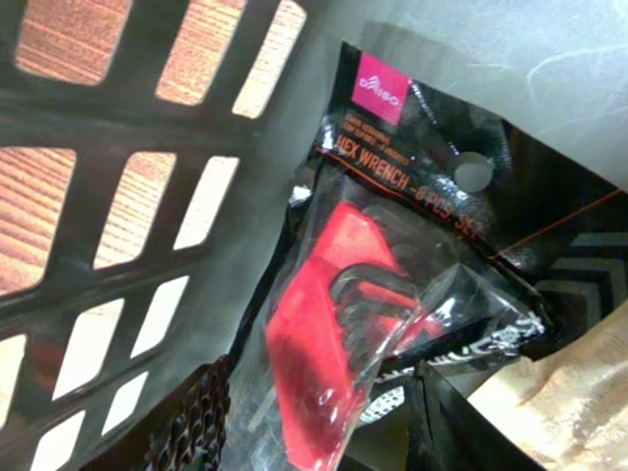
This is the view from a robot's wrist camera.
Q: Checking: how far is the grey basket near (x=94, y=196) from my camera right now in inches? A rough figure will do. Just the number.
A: 3
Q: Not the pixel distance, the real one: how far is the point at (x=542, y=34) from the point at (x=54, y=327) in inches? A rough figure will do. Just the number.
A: 5
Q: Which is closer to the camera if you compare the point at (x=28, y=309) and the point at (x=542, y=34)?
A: point at (x=28, y=309)
